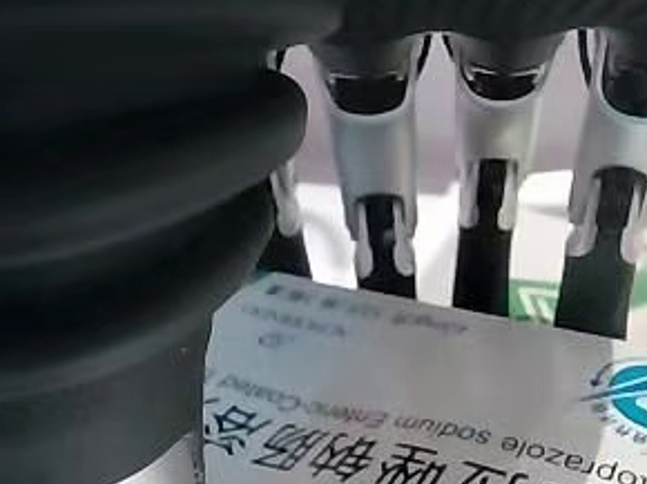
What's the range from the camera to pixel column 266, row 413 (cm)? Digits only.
11.4

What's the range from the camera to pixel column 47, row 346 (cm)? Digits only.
5.6

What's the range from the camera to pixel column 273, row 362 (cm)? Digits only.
12.3

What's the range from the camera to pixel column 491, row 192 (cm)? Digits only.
14.4

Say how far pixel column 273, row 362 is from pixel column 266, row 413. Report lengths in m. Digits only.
0.011

